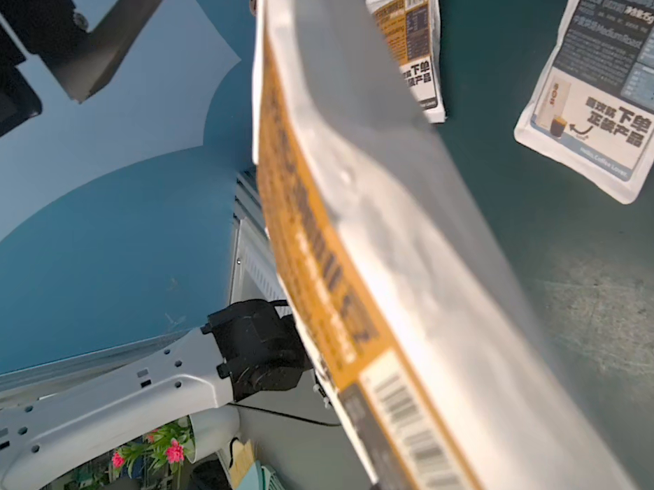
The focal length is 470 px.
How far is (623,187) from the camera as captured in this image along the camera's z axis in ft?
0.896

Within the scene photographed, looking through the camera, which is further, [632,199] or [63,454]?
[63,454]

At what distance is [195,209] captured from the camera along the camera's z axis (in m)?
0.768

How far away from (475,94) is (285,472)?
622 mm

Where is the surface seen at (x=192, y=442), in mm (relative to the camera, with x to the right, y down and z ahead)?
(-226, 317, 844)

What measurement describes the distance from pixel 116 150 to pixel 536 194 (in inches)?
21.82

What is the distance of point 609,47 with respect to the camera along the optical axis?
0.267m

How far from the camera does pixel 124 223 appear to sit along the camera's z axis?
723 mm

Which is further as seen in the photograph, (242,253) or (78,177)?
(242,253)

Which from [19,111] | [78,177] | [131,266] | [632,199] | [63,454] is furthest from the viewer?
[131,266]

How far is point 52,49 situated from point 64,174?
0.511m

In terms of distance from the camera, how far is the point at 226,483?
3.298 feet

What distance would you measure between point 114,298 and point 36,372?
14.6 cm

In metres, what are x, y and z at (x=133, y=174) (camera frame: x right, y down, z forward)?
(-0.263, -0.092, 0.696)

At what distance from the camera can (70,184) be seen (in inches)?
26.05

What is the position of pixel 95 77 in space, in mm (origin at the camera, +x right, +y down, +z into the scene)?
(-92, -63, 204)

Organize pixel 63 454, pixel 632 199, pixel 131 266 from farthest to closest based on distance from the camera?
pixel 131 266, pixel 63 454, pixel 632 199

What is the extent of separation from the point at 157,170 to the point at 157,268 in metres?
0.158

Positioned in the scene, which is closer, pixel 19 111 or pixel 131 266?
pixel 19 111

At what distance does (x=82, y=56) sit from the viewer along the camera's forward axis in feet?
0.651

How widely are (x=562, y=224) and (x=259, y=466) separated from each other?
68.3 centimetres

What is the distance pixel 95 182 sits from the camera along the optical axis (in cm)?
67.7

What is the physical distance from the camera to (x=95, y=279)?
747 millimetres
